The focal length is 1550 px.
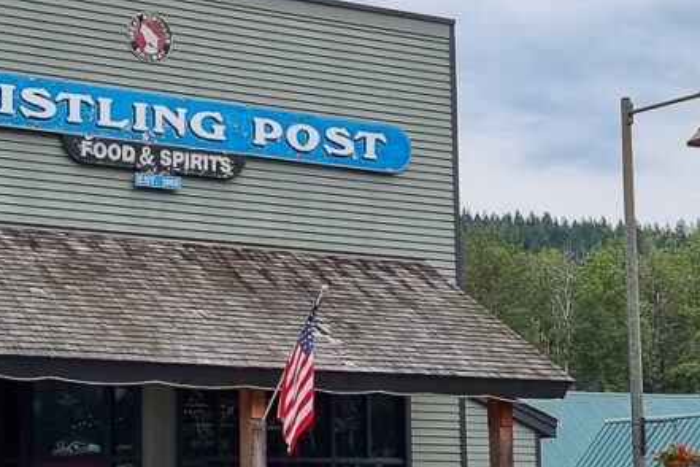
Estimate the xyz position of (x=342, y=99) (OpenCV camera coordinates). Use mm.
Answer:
(-110, -1745, 20394)

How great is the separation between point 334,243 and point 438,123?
2465 millimetres

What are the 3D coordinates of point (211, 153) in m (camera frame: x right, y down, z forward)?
(-1.70, -0.99, 19.10)

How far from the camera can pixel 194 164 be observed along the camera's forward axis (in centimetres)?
1894

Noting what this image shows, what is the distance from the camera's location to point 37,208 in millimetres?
17747

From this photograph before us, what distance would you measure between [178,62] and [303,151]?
2.04 m

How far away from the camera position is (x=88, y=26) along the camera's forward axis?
18.4m

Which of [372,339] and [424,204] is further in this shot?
[424,204]

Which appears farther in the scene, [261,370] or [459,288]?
[459,288]

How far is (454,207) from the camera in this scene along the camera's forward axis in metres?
21.2

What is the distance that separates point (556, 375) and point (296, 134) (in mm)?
4512

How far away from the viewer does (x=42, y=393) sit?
59.4 ft

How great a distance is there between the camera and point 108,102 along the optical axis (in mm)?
18308

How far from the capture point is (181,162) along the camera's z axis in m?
18.8

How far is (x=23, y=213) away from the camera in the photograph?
17619mm

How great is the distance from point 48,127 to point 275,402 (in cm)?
413

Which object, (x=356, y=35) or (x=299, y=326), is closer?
(x=299, y=326)

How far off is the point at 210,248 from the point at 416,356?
2960 millimetres

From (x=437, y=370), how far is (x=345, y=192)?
11.9 feet

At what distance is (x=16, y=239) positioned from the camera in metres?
17.2

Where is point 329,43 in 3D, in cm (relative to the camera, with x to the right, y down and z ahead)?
(-27, -246, 2036)
